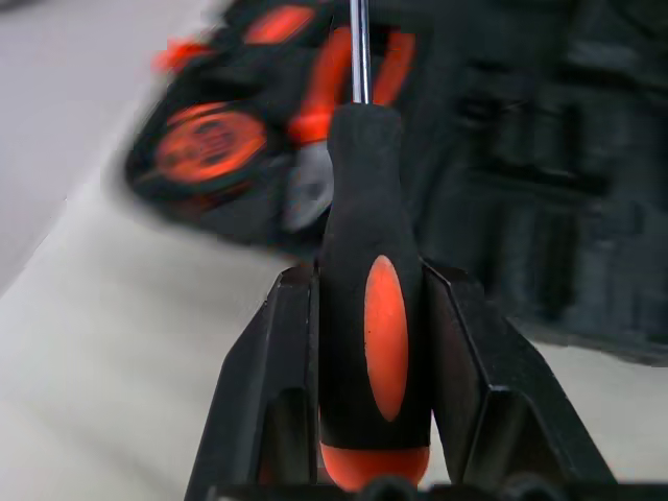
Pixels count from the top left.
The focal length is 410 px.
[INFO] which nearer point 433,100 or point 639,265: point 639,265
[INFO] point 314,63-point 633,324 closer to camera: point 633,324
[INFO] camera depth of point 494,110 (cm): 20.8
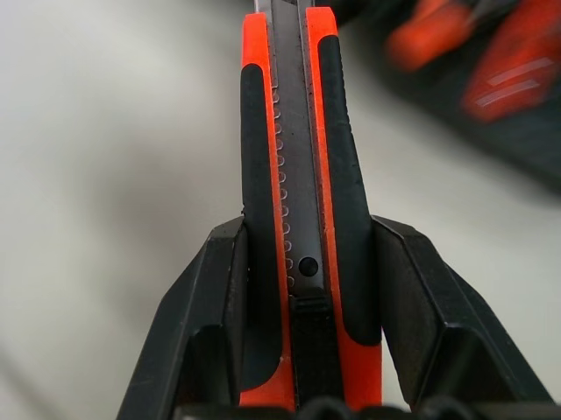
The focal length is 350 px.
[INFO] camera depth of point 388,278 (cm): 7.9
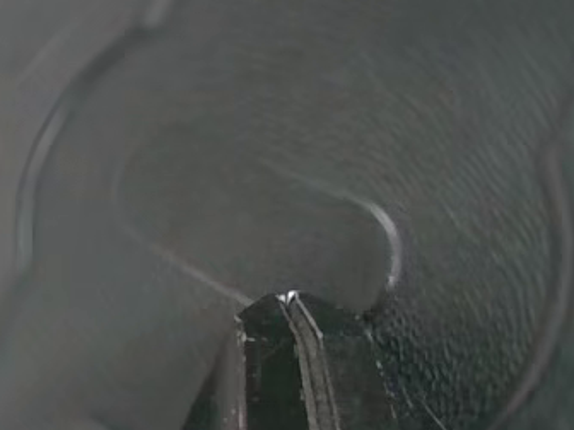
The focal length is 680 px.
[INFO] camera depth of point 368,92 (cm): 11.6
